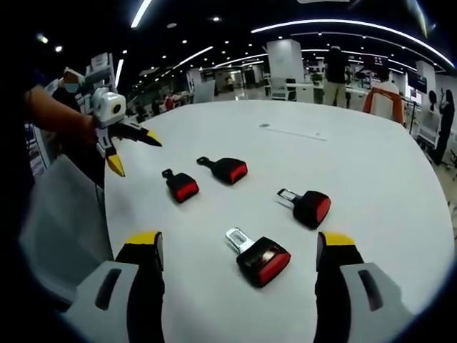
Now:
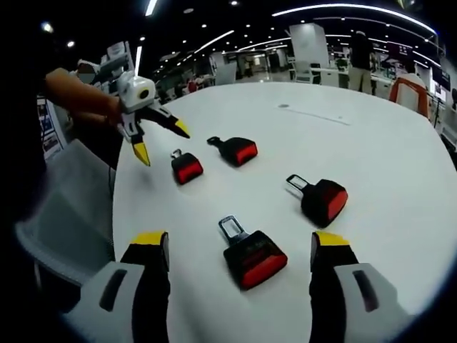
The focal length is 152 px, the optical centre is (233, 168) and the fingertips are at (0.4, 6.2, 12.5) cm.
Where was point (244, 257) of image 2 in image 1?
[254, 260]
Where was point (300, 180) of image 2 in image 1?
[289, 193]
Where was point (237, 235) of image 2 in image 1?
[244, 243]
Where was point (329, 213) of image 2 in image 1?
[317, 218]
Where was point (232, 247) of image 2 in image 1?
[243, 253]
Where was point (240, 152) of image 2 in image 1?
[233, 171]
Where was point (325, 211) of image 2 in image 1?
[315, 216]
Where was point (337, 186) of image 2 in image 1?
[322, 195]
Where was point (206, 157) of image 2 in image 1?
[200, 177]
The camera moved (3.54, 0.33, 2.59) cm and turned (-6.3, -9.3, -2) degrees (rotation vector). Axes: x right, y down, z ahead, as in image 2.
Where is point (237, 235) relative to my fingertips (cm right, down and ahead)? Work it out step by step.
In image 1: (244, 243)
Lens distortion: small
Without the rotation = (244, 243) rotated by (6.3, 9.3, 2) degrees = (266, 225)
Disparity in x = 266 - 237 = 29 px
Pixels from centre = 266 - 233 = 33 px
Depth = (focal length * move right - pixels from centre * move ahead) / disparity = (152 * 3.54 - 33 * 2.59) / 29 = (538.08 - 85.47) / 29 = 452.61 / 29 = 15.6 cm
Right of the camera: about 0.4 cm
Down from the camera: about 7.4 cm
Offset = (right, down, depth) - fingertips = (0.4, 7.4, 15.6) - (0.4, 6.2, 12.5) = (0.0, 1.2, 3.1) cm
Is that point where the fingertips would close? no
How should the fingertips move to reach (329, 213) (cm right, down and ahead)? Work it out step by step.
In image 1: (317, 218)
Lens distortion: significant, but it mostly cancels in the depth
Without the rotation = (317, 218) rotated by (6.3, 9.3, 2) degrees = (347, 208)
Disparity in x = 347 - 329 = 18 px
Pixels from centre = 347 - 233 = 114 px
Depth = (focal length * move right - pixels from centre * move ahead) / disparity = (152 * 3.54 - 114 * 2.59) / 18 = (538.08 - 295.26) / 18 = 242.82 / 18 = 13.5 cm
Right of the camera: about 10.4 cm
Down from the camera: about 4.8 cm
Offset = (right, down, depth) - fingertips = (10.4, 4.8, 13.5) - (0.4, 6.2, 12.5) = (10.0, -1.4, 1.0) cm
Is that point where the fingertips would close? no
